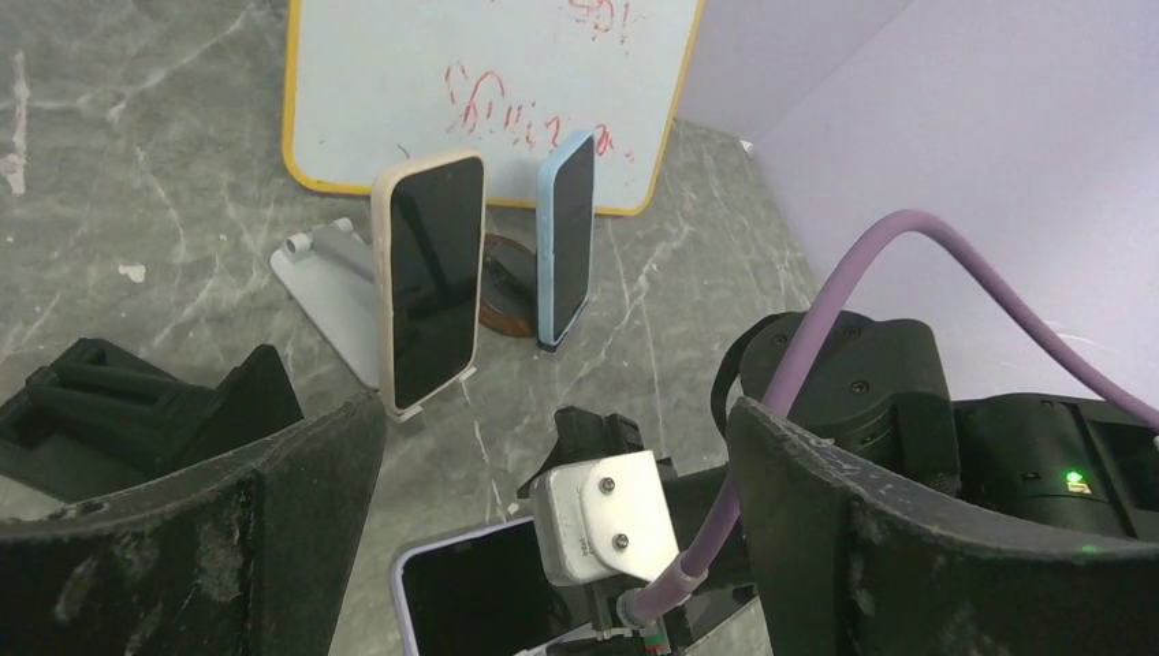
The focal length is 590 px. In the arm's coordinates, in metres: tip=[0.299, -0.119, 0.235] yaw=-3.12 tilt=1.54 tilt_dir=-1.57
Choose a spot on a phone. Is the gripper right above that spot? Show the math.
Phone: pixel (428, 192)
Spot straight below the gripper: (315, 585)
Error right in the picture ≈ -0.022 m, ignoring height (the point only appears right of the landing spot because of the viewpoint)
Error up in the picture ≈ 0.158 m
Picture right, in the arm's axes = (cos(yaw), sin(yaw)) = (cos(-3.12), sin(-3.12)) = (-1.000, -0.022)
Picture up, in the arm's axes = (-sin(yaw), cos(yaw)) = (0.022, -1.000)
Move = error right × picture right + error up × picture up = -0.022 × (-1.000, -0.022) + 0.158 × (0.022, -1.000) = (0.025, -0.158) m
Target = tip + move = (0.299, -0.119) + (0.025, -0.158) = (0.324, -0.277) m
Distance to move = √(0.025² + (-0.158)²) = 0.160 m
Lined up (within 0.02 m)? 0.160 ≥ 0.02, so no
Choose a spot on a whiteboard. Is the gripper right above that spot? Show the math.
Whiteboard: pixel (420, 78)
Spot straight below the gripper: (315, 585)
Error right in the picture ≈ -0.037 m, ignoring height (the point only appears right of the landing spot because of the viewpoint)
Error up in the picture ≈ 0.306 m
Picture right, in the arm's axes = (cos(yaw), sin(yaw)) = (cos(-3.12), sin(-3.12)) = (-1.000, -0.022)
Picture up, in the arm's axes = (-sin(yaw), cos(yaw)) = (0.022, -1.000)
Move = error right × picture right + error up × picture up = -0.037 × (-1.000, -0.022) + 0.306 × (0.022, -1.000) = (0.044, -0.305) m
Target = tip + move = (0.299, -0.119) + (0.044, -0.305) = (0.343, -0.424) m
Distance to move = √(0.044² + (-0.305)²) = 0.308 m
Lined up (within 0.02 m)? 0.308 ≥ 0.02, so no
